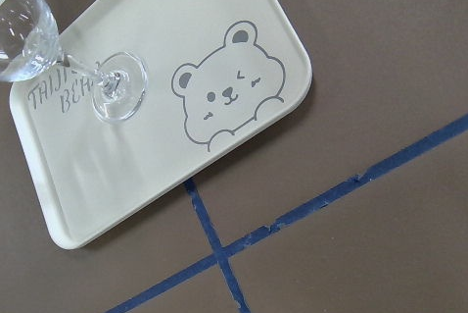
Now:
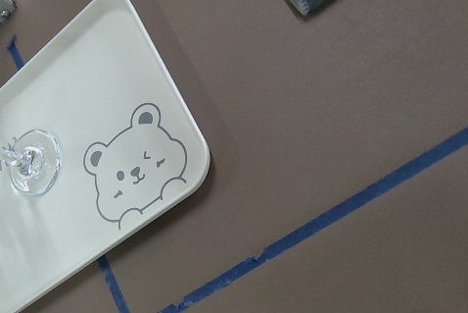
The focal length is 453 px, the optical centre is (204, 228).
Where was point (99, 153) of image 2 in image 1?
[188, 75]
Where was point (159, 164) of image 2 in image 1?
[253, 83]
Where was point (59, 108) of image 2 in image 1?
[146, 30]
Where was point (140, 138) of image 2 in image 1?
[234, 58]
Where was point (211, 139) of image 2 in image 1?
[313, 56]
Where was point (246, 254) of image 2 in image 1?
[347, 174]
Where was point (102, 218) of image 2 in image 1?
[190, 140]
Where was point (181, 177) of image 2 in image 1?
[278, 96]
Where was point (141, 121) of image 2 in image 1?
[235, 39]
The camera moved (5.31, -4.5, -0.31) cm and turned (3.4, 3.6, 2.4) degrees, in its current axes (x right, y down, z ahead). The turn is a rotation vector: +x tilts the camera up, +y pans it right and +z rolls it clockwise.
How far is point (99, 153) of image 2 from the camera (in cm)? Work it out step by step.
In image 1: (188, 75)
Lens distortion: small
Without the rotation = (188, 75) rotated by (-3.4, -3.6, -2.4) degrees = (154, 105)
Disparity in x = 154 - 99 = 55 px
Pixels from centre = 154 - 204 = -50 px
Depth = (focal length · move right - pixels from centre · move ahead) / disparity = (453 · 5.31 - (-50) · (-0.31)) / 55 = (2405.43 - 15.5) / 55 = 2389.93 / 55 = 43.5 cm
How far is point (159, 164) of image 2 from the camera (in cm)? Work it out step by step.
In image 1: (253, 83)
Lens distortion: small
Without the rotation = (253, 83) rotated by (-3.4, -3.6, -2.4) degrees = (218, 111)
Disparity in x = 218 - 159 = 59 px
Pixels from centre = 218 - 204 = 14 px
Depth = (focal length · move right - pixels from centre · move ahead) / disparity = (453 · 5.31 - 14 · (-0.31)) / 59 = (2405.43 - (-4.34)) / 59 = 2409.77 / 59 = 40.8 cm
